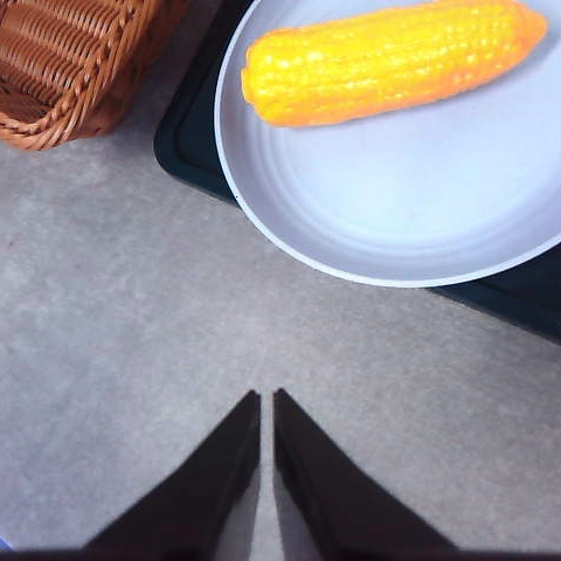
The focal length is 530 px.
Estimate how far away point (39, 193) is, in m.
0.345
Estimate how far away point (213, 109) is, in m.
0.312
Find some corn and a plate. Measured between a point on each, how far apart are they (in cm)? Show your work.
Corn: at (395, 61), depth ≈ 23.7 cm
Plate: at (430, 198), depth ≈ 25.5 cm
Offset across the image ≈ 6.2 cm
Depth offset = 25.5 - 23.7 = 1.8 cm
Straight-line distance = √(offset across the image² + depth offset²) = √(6.2² + 1.8²) = 6.5 cm
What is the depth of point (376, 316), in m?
0.259
